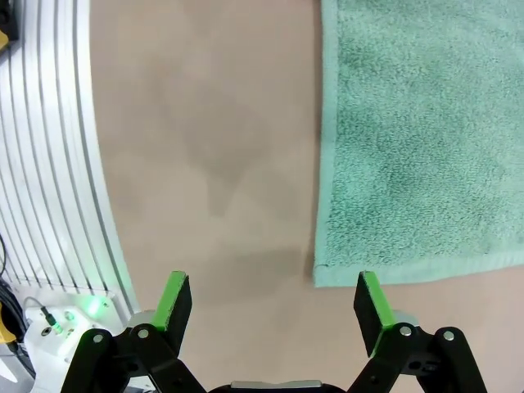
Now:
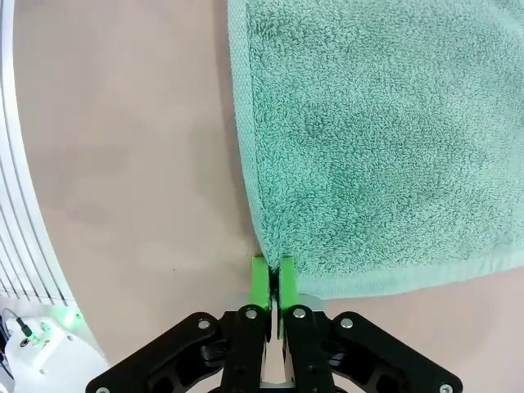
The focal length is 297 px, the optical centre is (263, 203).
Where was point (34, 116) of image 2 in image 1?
[117, 110]
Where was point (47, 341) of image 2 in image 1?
[72, 330]
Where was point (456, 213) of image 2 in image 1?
[480, 215]
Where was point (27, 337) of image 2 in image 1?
[50, 326]
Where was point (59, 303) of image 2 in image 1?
[85, 292]
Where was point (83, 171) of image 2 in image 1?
[168, 166]
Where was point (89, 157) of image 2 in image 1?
[178, 154]
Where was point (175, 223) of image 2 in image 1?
[256, 217]
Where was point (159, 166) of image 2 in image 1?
[248, 167]
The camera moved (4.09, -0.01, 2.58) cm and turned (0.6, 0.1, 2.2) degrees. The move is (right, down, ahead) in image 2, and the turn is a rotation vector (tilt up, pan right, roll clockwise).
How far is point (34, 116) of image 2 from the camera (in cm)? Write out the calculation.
In image 1: (117, 110)
Lens distortion: too large to triangulate
Estimated depth ≈ 12.4 cm
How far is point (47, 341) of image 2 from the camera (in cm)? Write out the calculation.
In image 1: (72, 330)
Lens distortion: too large to triangulate
Estimated depth ≈ 32.3 cm
